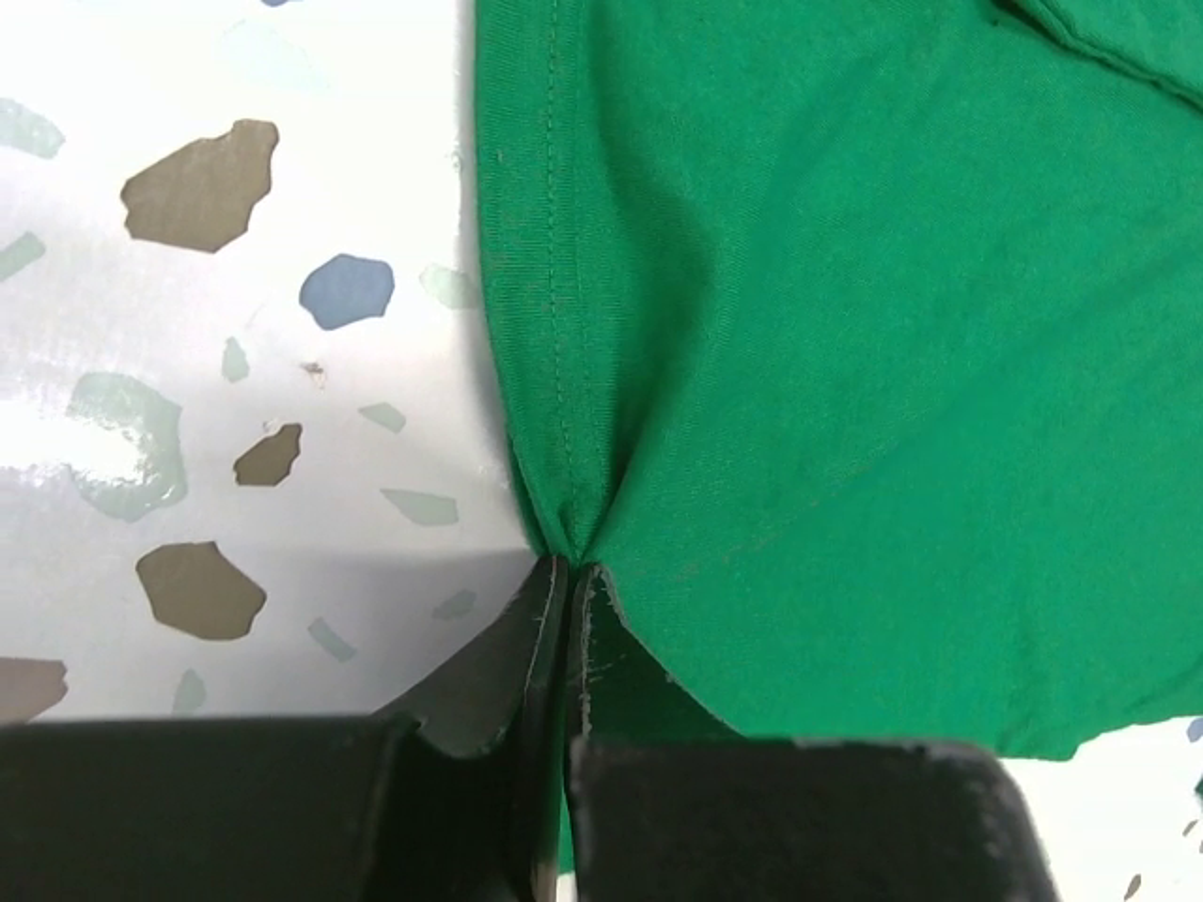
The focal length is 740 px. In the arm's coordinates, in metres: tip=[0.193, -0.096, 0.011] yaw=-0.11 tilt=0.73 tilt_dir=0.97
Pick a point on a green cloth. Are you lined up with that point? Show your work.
Green cloth: at (846, 267)
Where the gripper would land if it went straight down: (566, 571)
Offset right in the image ~ 0.066 m
Offset up in the image ~ 0.063 m
Image right, in the arm's axes = (cos(yaw), sin(yaw)) = (cos(-0.11), sin(-0.11)) = (0.994, -0.110)
Image up, in the arm's axes = (-sin(yaw), cos(yaw)) = (0.110, 0.994)
Move = offset right * image right + offset up * image up = 0.066 * (0.994, -0.110) + 0.063 * (0.110, 0.994) = (0.073, 0.055) m
Target = tip + move = (0.193, -0.096) + (0.073, 0.055) = (0.266, -0.041) m
Length of the move = sqrt(0.073**2 + 0.055**2) = 0.091 m
Lined up (within 0.02 m)? 0.091 >= 0.02, so no
